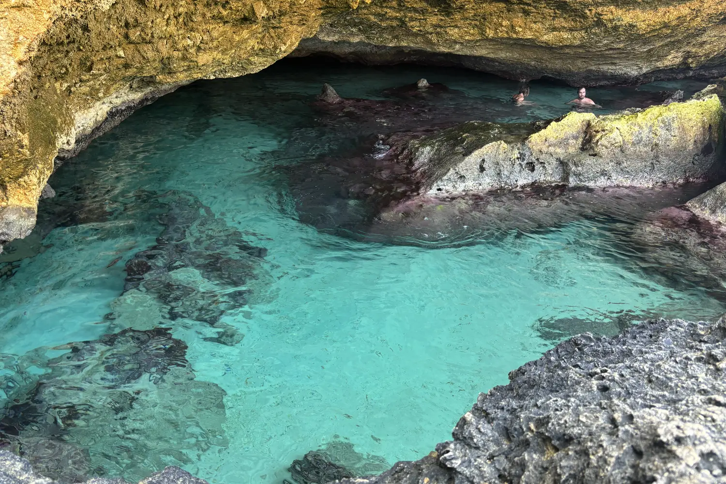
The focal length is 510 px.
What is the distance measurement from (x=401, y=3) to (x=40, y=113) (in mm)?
5004

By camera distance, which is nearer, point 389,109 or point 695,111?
point 695,111

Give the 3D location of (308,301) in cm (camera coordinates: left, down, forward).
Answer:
(50, 55, 473)

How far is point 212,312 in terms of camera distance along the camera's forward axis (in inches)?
179

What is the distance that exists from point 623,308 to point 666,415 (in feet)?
11.2

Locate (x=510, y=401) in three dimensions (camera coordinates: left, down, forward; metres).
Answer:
(-0.58, 0.63, 2.03)

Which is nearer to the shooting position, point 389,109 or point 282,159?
point 282,159

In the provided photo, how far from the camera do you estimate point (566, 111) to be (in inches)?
383

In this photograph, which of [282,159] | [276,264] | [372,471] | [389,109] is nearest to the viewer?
[372,471]

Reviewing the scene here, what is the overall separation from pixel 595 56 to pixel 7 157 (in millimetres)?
9572

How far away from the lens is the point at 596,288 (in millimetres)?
4949

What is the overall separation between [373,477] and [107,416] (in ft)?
7.59

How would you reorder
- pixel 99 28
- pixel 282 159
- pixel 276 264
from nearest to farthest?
pixel 99 28 < pixel 276 264 < pixel 282 159

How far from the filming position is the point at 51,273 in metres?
4.90

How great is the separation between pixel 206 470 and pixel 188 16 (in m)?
4.17

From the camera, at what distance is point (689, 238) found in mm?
5684

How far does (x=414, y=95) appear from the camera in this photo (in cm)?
1028

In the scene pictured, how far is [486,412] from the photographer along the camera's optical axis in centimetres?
201

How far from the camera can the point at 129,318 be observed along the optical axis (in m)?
4.42

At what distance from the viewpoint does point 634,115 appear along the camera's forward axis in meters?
6.73

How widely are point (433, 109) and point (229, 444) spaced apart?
7.50 meters

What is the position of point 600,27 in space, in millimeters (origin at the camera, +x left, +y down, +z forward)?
(-3766, -3390, 8141)

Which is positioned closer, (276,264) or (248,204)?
(276,264)
